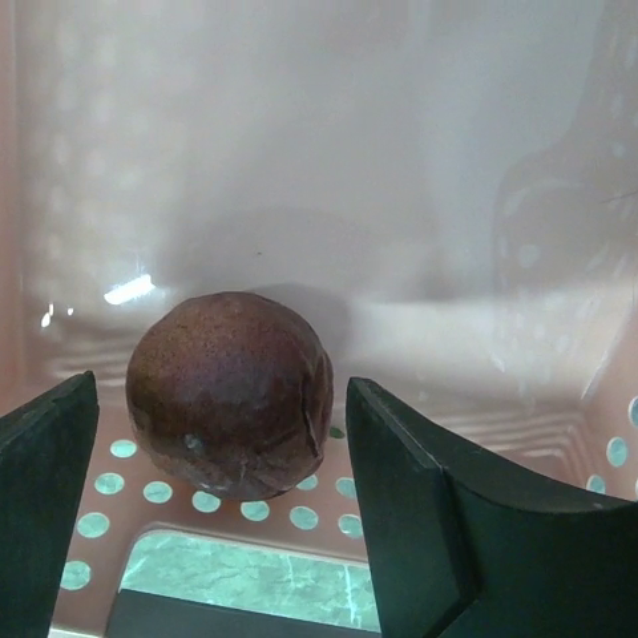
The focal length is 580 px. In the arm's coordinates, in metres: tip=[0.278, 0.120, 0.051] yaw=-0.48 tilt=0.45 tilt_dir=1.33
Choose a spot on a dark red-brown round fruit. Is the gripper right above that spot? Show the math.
Dark red-brown round fruit: at (227, 384)
Spot straight below the gripper: (221, 388)
Offset right in the image ≈ 0.002 m
Offset up in the image ≈ 0.003 m
Image right, in the arm's axes = (cos(yaw), sin(yaw)) = (cos(-0.48), sin(-0.48)) = (0.887, -0.462)
Image up, in the arm's axes = (-sin(yaw), cos(yaw)) = (0.462, 0.887)
Move = offset right · image right + offset up · image up = 0.002 · (0.887, -0.462) + 0.003 · (0.462, 0.887) = (0.003, 0.002) m
Target = tip + move = (0.278, 0.120) + (0.003, 0.002) = (0.281, 0.122) m
Distance to move = √(0.003² + 0.002²) = 0.004 m
Lined up (within 0.02 m)? 0.004 < 0.02, so yes
